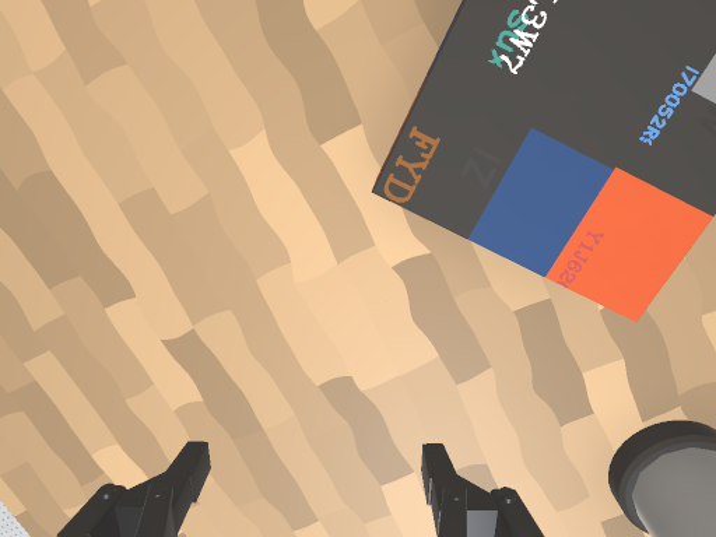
Does the box seen at (568, 140) lie beyond 30 cm of the camera? No
What distance separates the spot at (442, 224) from the box seen at (568, 140), in centimetres? Reply in plain English. Around 6.5 cm.
Which sits in front relative to the camera, the spot at (278, 157) or the spot at (442, 224)? Reply in plain English. The spot at (442, 224) is closest.
Where along the depth axis is the spot at (588, 175), counting from the camera, in centimetres? Reply in plain English. It's about 19.9 cm away.
I need to know if the spot at (534, 3) is closer than 34 cm to the camera. Yes
